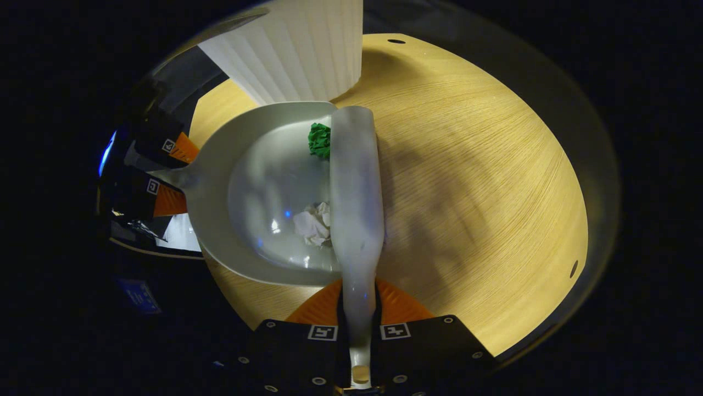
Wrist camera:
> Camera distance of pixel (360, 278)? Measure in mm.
Roughly 106 millimeters from the viewpoint.
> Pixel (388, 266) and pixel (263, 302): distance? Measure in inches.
Estimated: 7.0 inches.
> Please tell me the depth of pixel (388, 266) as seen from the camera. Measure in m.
Pixel (388, 266) sits about 0.176 meters away.
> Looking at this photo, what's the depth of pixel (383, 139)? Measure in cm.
About 19.5 centimeters from the camera.
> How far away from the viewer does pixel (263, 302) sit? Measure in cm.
Maybe 18.0 centimeters.
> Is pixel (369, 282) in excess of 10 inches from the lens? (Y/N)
N.
